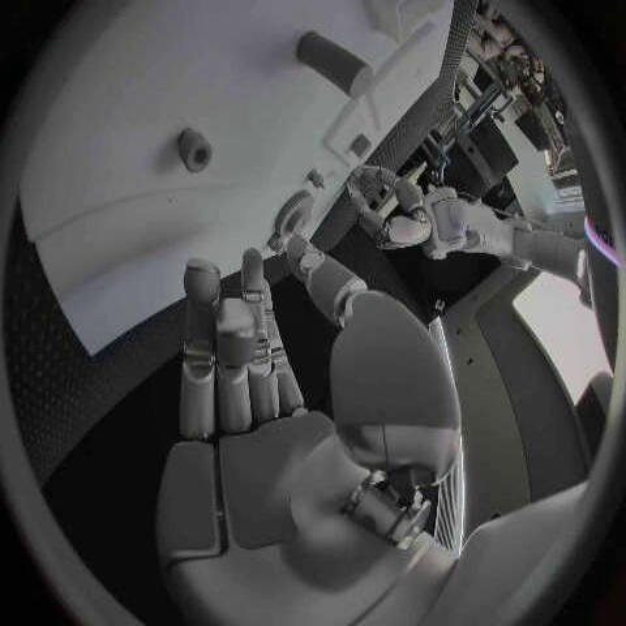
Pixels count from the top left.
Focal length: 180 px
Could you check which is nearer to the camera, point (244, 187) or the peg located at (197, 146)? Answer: The peg located at (197, 146)
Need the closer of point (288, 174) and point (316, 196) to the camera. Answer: Point (288, 174)
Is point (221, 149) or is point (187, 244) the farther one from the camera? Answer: Point (187, 244)
